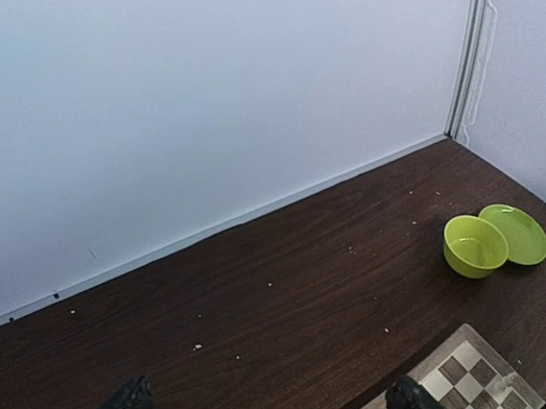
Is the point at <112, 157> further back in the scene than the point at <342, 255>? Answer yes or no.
no

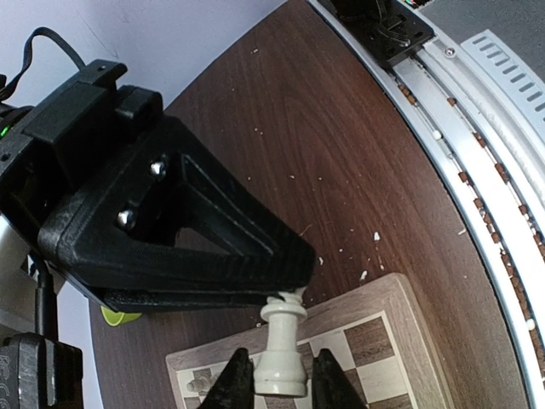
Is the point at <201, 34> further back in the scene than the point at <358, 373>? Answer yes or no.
yes

